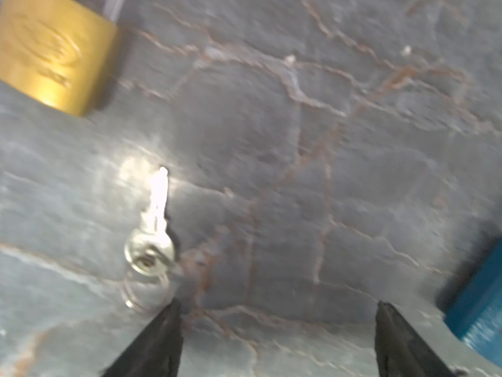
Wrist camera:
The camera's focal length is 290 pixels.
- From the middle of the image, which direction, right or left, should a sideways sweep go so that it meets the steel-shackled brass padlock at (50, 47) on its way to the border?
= left
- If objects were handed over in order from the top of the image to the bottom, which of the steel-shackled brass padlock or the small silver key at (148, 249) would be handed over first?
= the steel-shackled brass padlock
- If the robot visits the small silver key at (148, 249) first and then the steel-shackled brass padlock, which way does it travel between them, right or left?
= left
